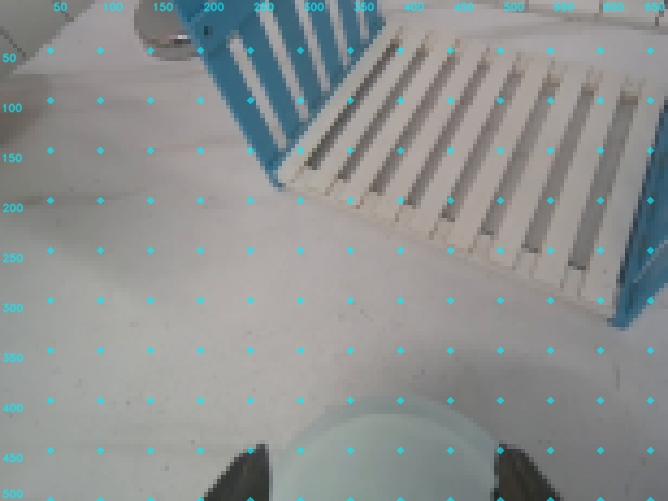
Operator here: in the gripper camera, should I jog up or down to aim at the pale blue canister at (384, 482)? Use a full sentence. To point straight at the pale blue canister at (384, 482), the robot's hand shifts in its camera picture down.
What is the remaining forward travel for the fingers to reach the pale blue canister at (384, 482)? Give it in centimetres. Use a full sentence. The remaining forward travel before the fingers are even with the pale blue canister at (384, 482) is 3.1 cm.
